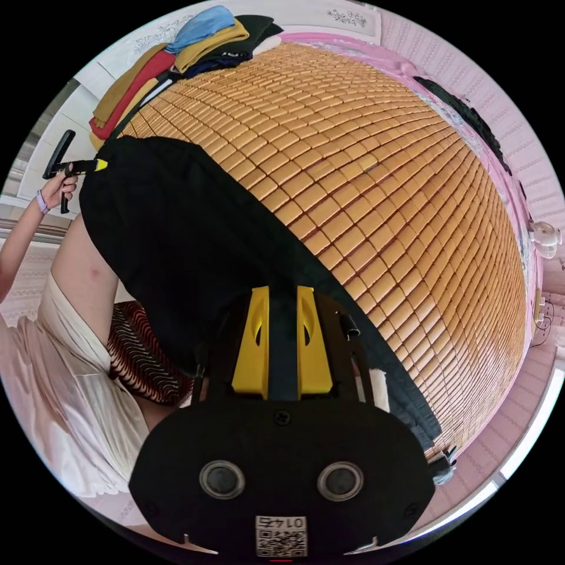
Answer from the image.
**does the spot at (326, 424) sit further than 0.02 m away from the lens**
Yes.

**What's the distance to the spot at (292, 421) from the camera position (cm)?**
4.3 cm.

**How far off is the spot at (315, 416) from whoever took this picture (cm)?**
It's 4.4 cm away.

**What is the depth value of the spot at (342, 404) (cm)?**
Roughly 4.7 cm from the viewpoint.

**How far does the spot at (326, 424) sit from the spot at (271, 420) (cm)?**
Roughly 1.8 cm.

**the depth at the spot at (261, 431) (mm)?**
About 40 mm.

